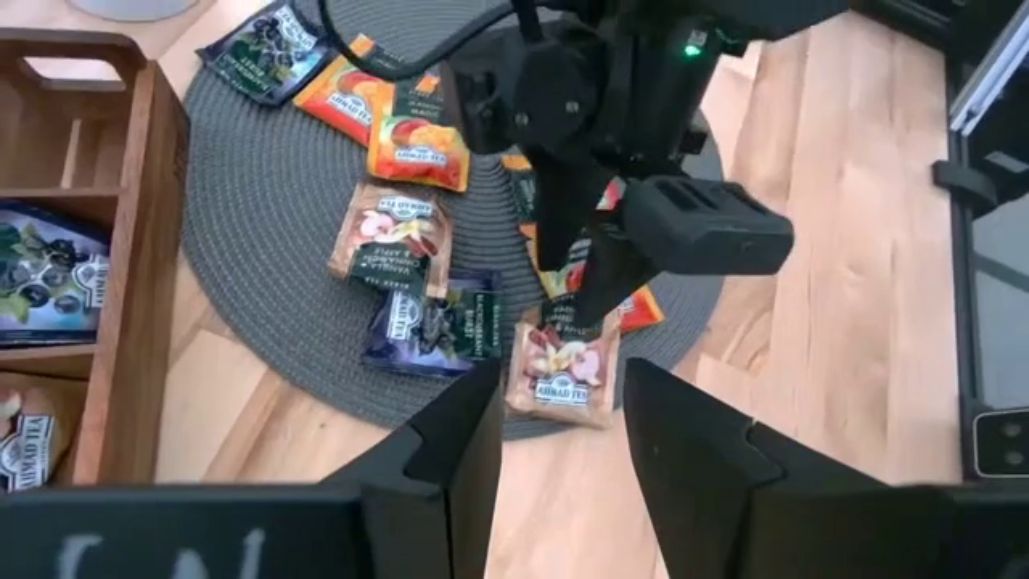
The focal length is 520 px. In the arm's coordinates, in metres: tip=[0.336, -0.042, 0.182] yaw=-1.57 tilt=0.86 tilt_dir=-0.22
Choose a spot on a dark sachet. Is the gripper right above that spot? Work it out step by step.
Dark sachet: at (39, 282)
Going straight down, the gripper lands at: (454, 494)
Error right in the image ≈ -0.194 m
Error up in the image ≈ 0.078 m
Image right, in the arm's axes = (cos(yaw), sin(yaw)) = (cos(-1.57), sin(-1.57)) = (0.001, -1.000)
Image up, in the arm's axes = (-sin(yaw), cos(yaw)) = (1.000, 0.001)
Move = error right × image right + error up × image up = -0.194 × (0.001, -1.000) + 0.078 × (1.000, 0.001) = (0.078, 0.194) m
Goal = tip + move = (0.336, -0.042) + (0.078, 0.194) = (0.414, 0.152) m
Distance to move = √(0.078² + 0.194²) = 0.209 m
Lined up (within 0.02 m)? 0.209 ≥ 0.02, so no
